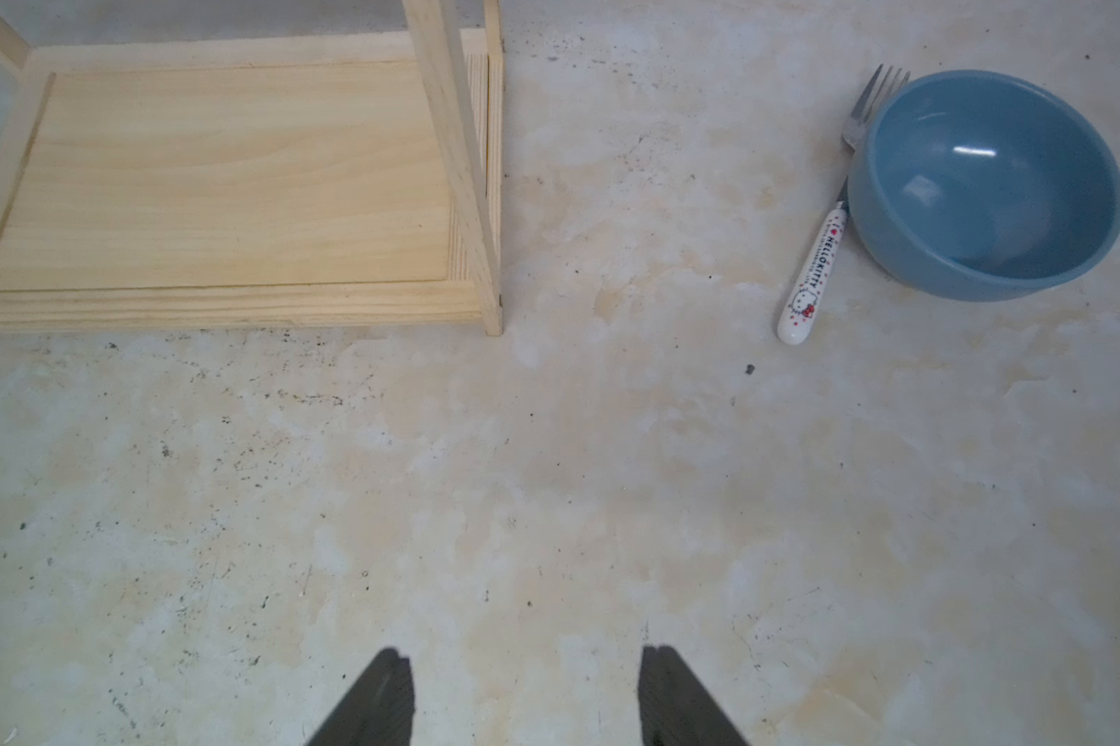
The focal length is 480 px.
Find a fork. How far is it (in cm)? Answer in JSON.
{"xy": [799, 314], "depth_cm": 24.7}
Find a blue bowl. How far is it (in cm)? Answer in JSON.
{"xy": [987, 202], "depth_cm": 26.0}
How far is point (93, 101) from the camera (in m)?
0.294
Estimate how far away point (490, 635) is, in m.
0.222
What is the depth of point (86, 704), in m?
0.221
